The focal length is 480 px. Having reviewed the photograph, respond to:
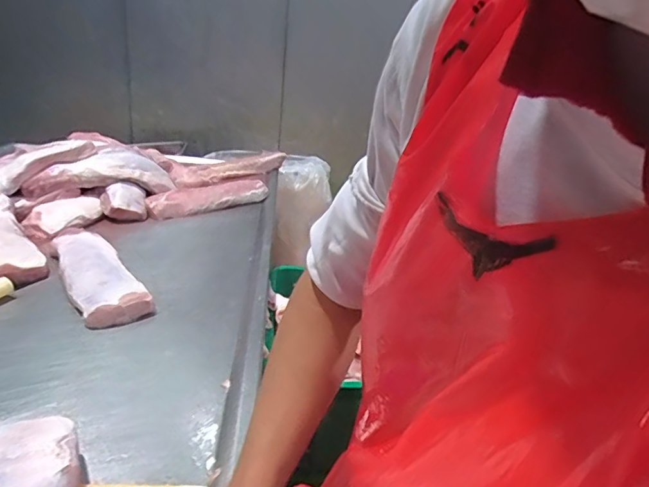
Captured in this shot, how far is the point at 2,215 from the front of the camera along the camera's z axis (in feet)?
4.176

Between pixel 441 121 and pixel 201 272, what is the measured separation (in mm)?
1015

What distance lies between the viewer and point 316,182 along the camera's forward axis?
2.466m

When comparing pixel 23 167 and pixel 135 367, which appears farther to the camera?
pixel 23 167

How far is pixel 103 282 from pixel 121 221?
514mm

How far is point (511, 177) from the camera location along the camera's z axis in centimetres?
20.7

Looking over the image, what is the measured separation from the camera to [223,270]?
1.208 m

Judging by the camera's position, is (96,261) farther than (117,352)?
Yes

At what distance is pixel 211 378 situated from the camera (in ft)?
2.657

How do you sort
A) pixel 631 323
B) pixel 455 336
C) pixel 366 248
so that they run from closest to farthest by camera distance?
1. pixel 631 323
2. pixel 455 336
3. pixel 366 248

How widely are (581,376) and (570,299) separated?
0.028 metres

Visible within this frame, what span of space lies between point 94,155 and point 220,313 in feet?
2.816

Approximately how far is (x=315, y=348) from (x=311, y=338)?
1.1cm

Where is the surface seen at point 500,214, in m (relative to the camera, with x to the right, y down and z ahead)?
(0.077, -0.013, 0.210)

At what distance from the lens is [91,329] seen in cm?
92.4

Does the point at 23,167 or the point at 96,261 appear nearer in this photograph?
the point at 96,261

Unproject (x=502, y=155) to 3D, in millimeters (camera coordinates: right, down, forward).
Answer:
(77, -38, 209)

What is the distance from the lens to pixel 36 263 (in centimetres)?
110.3

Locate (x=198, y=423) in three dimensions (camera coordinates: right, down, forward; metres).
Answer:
(-0.188, 0.268, 0.718)

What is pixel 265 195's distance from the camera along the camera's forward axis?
5.914 ft

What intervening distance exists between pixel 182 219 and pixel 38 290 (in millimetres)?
541

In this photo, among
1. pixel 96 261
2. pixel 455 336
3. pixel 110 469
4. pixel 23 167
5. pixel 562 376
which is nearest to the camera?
pixel 562 376

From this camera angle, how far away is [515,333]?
0.660 feet
